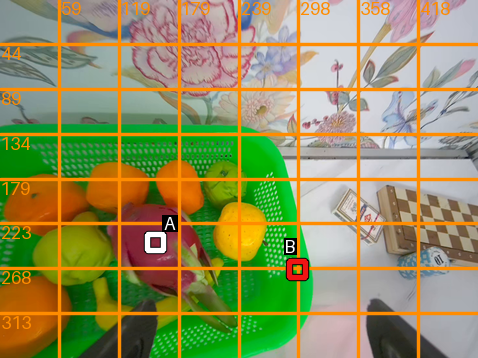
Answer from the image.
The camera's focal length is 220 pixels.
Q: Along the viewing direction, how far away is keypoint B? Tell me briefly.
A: Keypoint B appears at a camera distance of 0.261 meters.
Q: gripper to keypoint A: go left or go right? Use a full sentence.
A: Horizontally, keypoint A is offset from the gripper to the left.
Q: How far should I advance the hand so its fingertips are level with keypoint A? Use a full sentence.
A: Counting only the direction the gripper points, keypoint A is ahead of the jaw tips by 0.129 meters.
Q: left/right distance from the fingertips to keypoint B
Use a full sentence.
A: Measured left/right from the fingertips, keypoint B sits 0.046 meters right.
